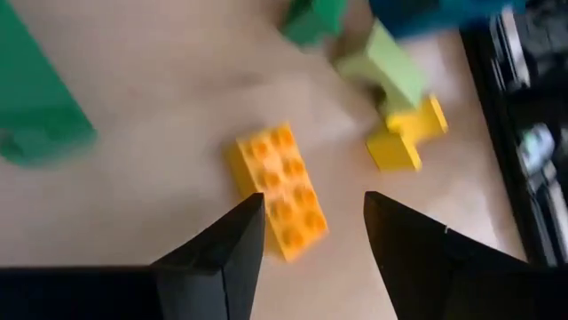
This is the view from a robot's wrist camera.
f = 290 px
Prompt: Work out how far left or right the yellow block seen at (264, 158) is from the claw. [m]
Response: Left: 0.020 m

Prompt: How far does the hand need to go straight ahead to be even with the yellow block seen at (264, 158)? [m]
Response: 0.034 m

